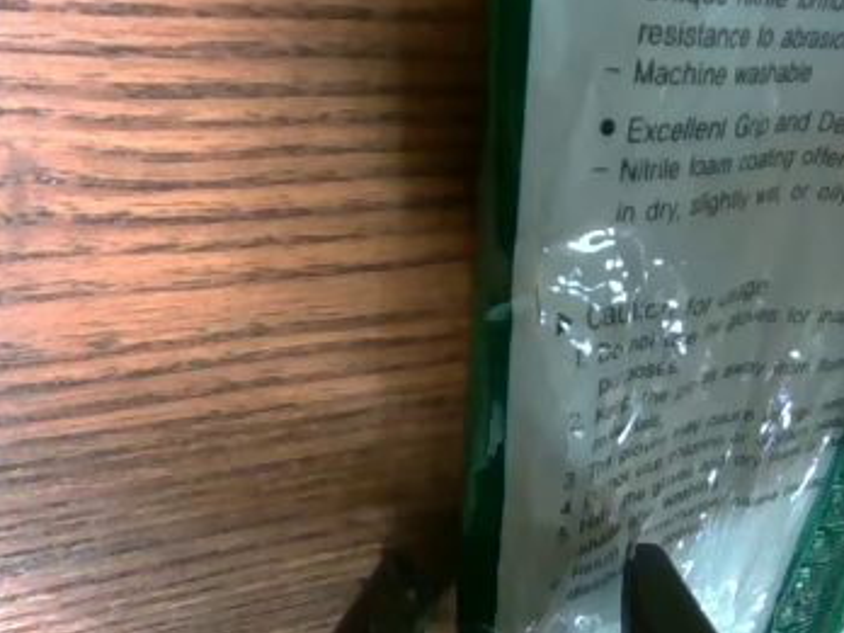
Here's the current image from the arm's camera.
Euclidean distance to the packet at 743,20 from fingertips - 6.8 centimeters
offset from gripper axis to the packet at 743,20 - right: 2.0 centimeters / up: 6.4 centimeters
